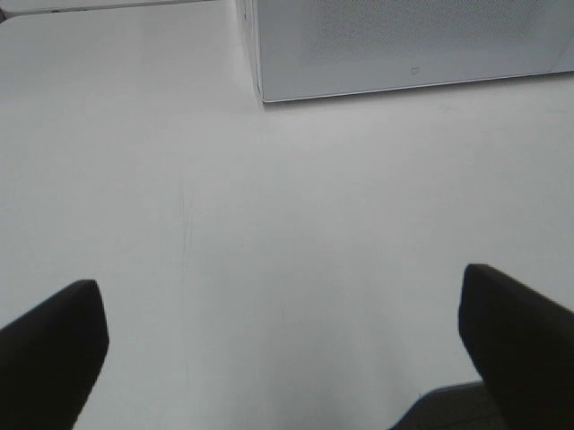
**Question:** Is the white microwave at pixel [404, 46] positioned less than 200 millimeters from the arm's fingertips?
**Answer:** no

